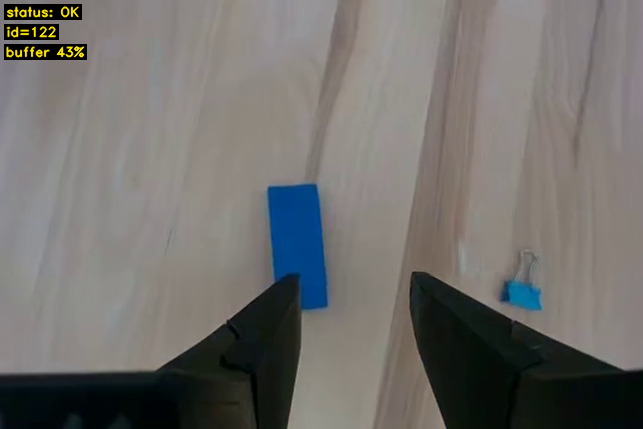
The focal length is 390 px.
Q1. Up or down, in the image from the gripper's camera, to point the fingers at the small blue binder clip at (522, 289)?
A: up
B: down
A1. B: down

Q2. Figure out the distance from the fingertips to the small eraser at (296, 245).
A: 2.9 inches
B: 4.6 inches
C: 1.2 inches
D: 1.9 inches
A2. D: 1.9 inches

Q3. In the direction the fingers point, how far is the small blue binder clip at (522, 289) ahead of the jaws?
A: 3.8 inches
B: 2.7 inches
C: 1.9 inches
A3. C: 1.9 inches

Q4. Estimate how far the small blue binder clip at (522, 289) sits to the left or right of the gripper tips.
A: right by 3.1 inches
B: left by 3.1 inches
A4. A: right by 3.1 inches

